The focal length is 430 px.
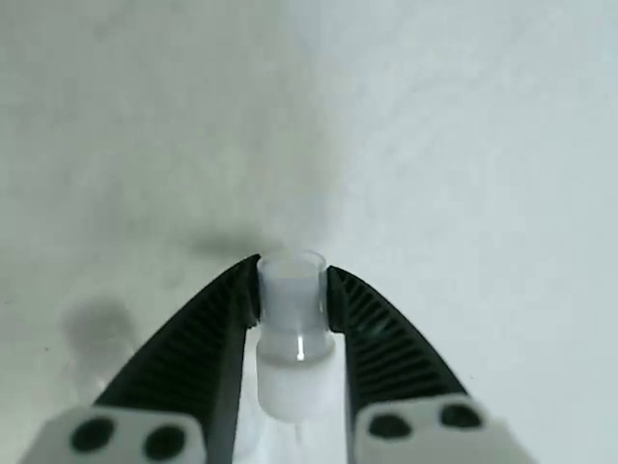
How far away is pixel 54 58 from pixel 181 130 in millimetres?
34

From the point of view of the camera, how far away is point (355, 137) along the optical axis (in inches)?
5.48

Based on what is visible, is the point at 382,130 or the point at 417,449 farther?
the point at 382,130

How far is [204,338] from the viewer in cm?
10.2

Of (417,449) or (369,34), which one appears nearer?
(417,449)

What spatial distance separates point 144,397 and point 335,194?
0.08 m

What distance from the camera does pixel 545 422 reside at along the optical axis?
0.21m

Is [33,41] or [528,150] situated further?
[528,150]

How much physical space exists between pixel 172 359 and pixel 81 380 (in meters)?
0.06

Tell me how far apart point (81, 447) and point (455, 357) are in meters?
0.14

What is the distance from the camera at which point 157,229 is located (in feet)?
0.42

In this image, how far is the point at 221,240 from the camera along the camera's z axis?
0.447 feet

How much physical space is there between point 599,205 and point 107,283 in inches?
7.32

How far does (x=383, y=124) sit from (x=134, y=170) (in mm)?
77

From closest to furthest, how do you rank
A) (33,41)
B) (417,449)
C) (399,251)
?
(417,449) → (33,41) → (399,251)

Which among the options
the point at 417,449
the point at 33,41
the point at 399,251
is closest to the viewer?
the point at 417,449

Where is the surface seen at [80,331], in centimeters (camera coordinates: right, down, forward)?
(-7.1, 2.9, 13.1)

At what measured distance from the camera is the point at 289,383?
0.13 m

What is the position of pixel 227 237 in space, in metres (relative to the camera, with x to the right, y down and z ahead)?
(-0.029, 0.002, 0.137)

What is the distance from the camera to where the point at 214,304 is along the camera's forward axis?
11.3 centimetres

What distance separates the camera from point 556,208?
17.3 cm

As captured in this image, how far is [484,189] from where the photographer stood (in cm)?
16.0

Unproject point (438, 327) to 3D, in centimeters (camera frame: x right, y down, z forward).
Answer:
(4.8, 3.7, 17.2)
